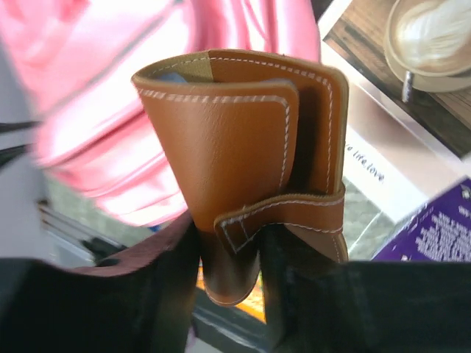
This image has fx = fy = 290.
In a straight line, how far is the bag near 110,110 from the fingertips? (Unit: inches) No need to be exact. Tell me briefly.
About 6in from the bag near 110,110.

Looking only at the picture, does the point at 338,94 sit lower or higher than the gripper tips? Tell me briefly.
In the picture, the point at 338,94 appears higher than the gripper tips.

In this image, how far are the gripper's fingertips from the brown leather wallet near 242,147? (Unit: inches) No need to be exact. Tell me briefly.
3in.

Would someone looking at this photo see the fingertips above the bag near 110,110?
No.

